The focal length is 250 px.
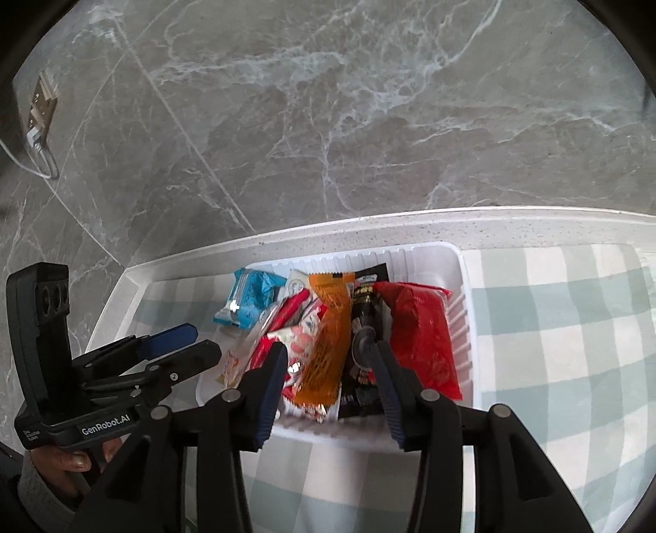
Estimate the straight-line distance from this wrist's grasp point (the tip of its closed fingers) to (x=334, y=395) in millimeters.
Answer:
94

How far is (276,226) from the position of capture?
0.988 feet

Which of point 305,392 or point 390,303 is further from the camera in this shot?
point 390,303

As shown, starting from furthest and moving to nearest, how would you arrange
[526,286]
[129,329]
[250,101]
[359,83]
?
[129,329] > [526,286] > [250,101] > [359,83]

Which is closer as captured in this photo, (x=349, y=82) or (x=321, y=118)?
(x=349, y=82)

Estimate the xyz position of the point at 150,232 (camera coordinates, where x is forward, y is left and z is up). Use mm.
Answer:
(351, 312, 81)

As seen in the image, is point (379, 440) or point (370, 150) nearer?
point (379, 440)

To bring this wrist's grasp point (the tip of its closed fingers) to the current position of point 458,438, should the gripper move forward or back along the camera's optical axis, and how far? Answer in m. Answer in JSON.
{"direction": "back", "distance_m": 0.078}

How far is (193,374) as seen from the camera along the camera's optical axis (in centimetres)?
13.6

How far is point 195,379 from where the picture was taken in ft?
0.93

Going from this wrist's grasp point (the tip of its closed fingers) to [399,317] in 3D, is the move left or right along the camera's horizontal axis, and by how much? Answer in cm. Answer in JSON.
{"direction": "right", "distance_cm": 5.9}

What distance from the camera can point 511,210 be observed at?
20.2 centimetres

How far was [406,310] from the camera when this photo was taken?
18.9 centimetres

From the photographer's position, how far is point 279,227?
0.30m

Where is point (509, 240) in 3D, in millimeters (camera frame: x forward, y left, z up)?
(218, -207, 42)

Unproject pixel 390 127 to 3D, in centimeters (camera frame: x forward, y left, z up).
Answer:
(17.6, -5.5, 12.8)

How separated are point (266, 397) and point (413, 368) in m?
0.12

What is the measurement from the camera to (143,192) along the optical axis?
0.28 m

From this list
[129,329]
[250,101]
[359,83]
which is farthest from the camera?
[129,329]

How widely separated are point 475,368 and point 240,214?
30.6 cm

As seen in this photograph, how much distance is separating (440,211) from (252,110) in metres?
0.21

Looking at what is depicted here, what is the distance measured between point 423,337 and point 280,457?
0.18m

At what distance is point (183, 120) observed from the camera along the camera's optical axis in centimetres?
18.4

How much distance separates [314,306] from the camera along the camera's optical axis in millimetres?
237

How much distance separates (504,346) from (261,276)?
278 millimetres

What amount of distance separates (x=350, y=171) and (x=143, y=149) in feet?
0.85

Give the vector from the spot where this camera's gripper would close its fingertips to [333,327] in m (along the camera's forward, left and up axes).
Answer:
(0.083, -0.006, -0.007)
